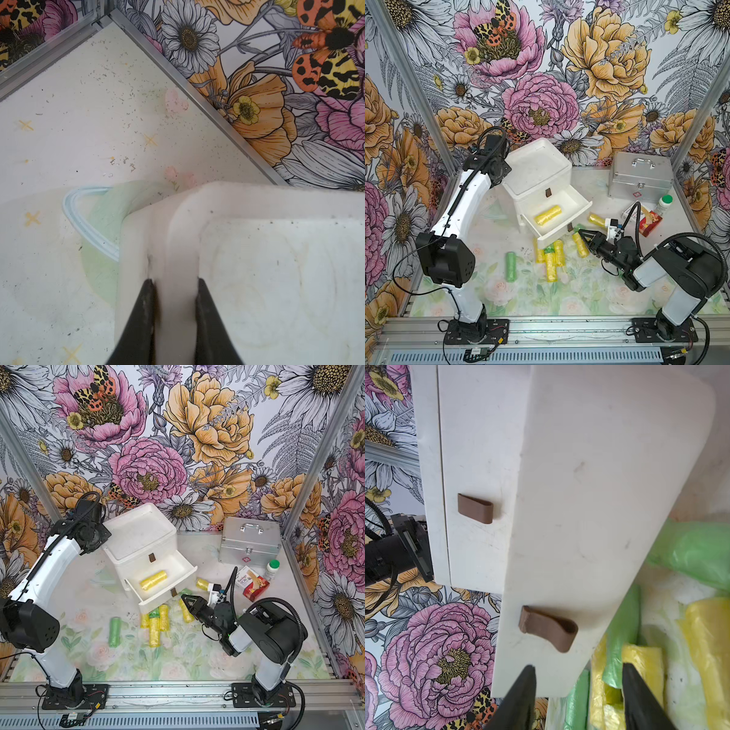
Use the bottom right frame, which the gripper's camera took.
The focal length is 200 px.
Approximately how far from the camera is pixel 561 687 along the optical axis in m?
0.180

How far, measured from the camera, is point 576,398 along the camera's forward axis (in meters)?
0.075

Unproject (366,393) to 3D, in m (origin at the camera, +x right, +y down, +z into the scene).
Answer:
(-0.455, -0.369, 0.621)

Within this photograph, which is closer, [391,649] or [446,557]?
[446,557]

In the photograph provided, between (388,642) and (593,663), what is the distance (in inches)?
26.30

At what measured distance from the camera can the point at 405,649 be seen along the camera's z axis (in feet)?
2.155

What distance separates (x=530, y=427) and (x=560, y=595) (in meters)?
0.082

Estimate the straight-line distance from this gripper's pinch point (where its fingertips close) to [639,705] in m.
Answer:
0.034

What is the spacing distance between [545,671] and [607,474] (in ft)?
0.495

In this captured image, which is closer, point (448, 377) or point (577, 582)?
point (577, 582)

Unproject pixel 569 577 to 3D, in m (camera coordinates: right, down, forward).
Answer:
(0.013, 0.017, 0.117)

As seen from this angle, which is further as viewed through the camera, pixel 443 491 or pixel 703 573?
pixel 443 491

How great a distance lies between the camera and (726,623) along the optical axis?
97 millimetres

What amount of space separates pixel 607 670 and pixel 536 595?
141 mm

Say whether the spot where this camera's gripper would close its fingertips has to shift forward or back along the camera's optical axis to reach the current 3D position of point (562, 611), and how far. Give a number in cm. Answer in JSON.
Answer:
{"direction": "forward", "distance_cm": 3.7}

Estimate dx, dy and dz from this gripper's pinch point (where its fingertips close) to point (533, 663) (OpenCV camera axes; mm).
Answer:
(-25, 31, 69)

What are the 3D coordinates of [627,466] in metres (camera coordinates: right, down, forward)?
(0.034, -0.032, 0.084)

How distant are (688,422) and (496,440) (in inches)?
7.71

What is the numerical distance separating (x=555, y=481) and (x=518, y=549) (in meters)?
0.039

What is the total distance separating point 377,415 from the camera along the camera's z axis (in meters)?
0.679

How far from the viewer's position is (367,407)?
2.180 feet

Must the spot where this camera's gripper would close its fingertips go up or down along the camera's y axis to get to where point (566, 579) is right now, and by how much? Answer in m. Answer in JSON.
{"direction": "up", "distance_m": 0.037}

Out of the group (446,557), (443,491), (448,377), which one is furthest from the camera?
(446,557)

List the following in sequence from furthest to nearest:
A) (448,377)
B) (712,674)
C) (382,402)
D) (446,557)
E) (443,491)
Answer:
(382,402) → (446,557) → (443,491) → (448,377) → (712,674)

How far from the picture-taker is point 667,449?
79mm

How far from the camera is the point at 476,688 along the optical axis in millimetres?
645

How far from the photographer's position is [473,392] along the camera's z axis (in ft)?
0.669
